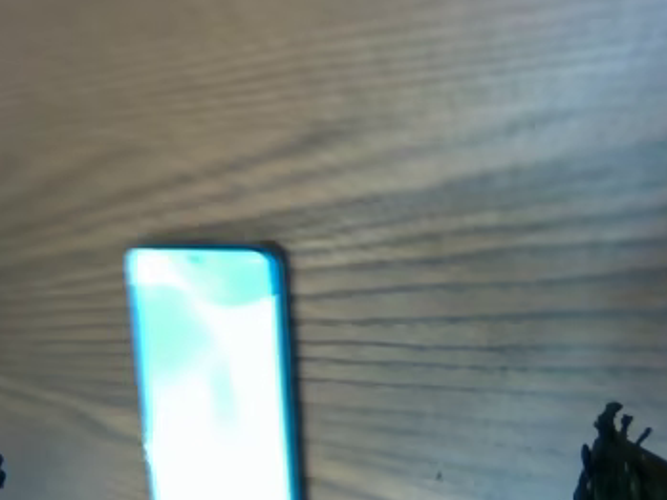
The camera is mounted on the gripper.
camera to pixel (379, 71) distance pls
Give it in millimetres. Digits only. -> 201
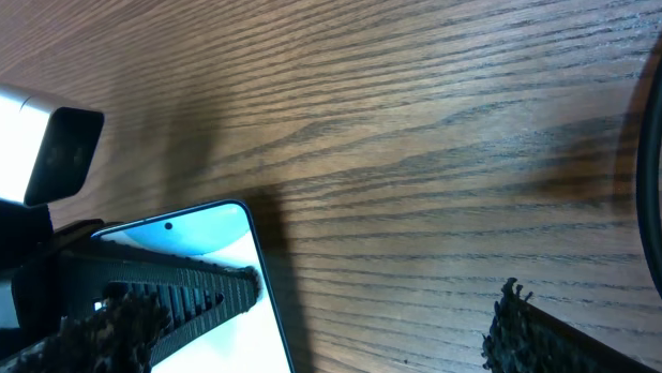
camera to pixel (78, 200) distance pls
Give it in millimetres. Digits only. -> 325
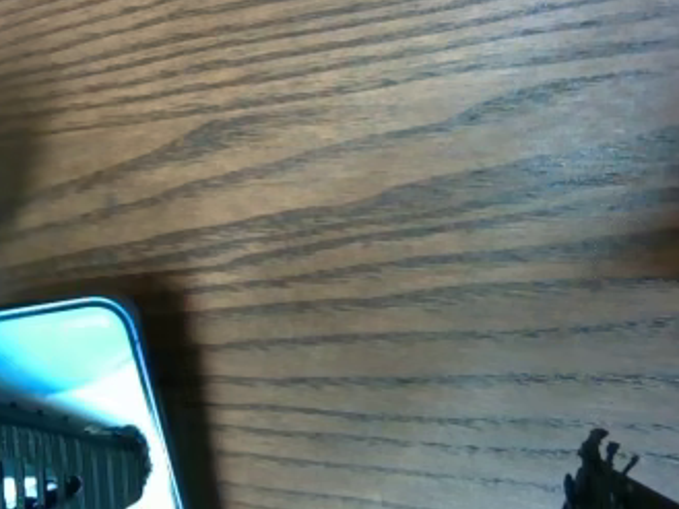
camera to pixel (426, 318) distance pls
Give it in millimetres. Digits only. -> 152
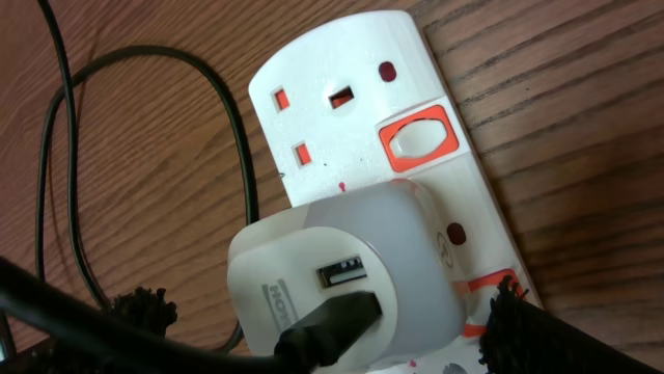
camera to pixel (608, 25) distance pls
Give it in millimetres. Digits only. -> 100
